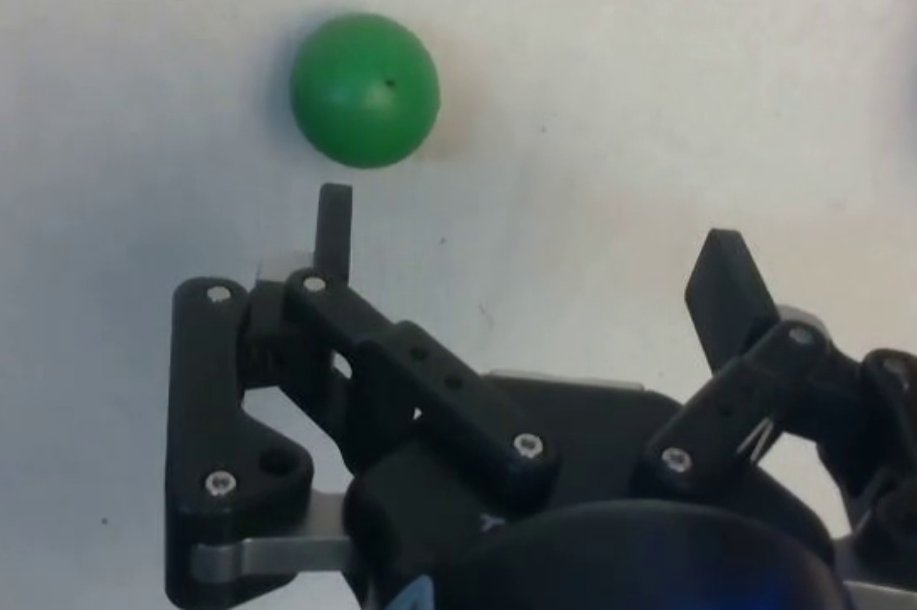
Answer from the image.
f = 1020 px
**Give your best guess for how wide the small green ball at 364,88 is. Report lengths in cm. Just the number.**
4.2

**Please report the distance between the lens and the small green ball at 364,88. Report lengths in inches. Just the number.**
11.1

